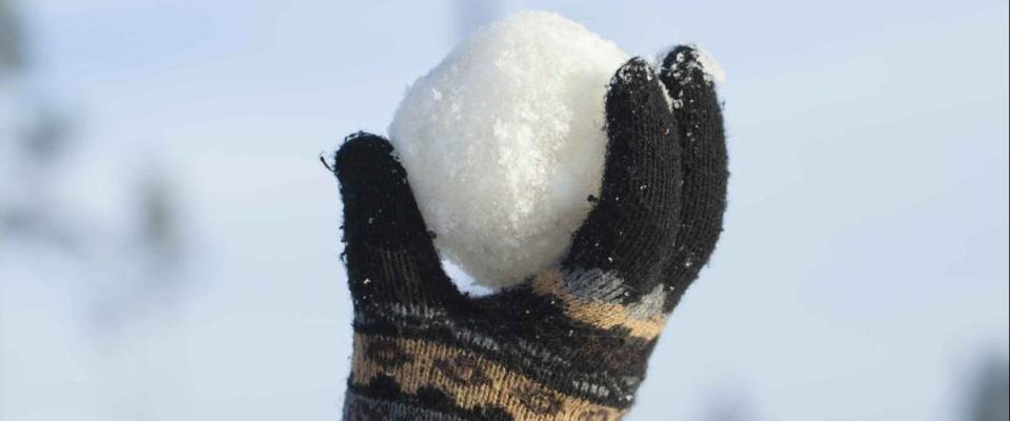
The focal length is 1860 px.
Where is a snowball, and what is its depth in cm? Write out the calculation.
Location: (509, 142)
Edge pixels: (469, 273), (547, 14)
Apparent size = √((547 − 469)² + (273 − 14)²) = 270 px
Real size ≈ 8.2 cm
Distance from the camera = focal length × real size ÷ apparent size = 1860 × 8.2 ÷ 270 = 56.5 cm
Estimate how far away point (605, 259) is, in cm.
55.9
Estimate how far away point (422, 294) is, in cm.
57.0
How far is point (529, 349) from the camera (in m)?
0.569
